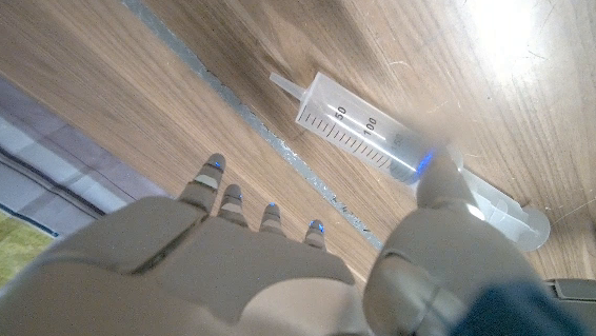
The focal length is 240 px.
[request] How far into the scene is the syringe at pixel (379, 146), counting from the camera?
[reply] 21.3 cm
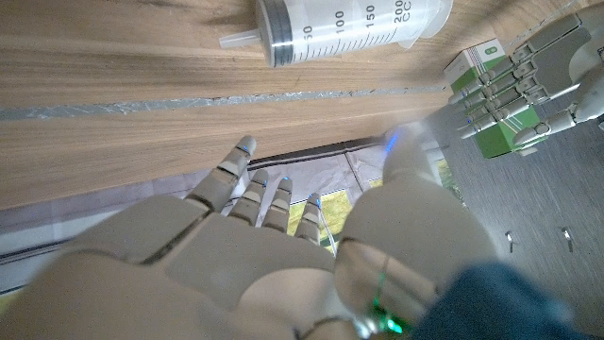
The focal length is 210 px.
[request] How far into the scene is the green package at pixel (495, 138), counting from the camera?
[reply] 38.6 cm
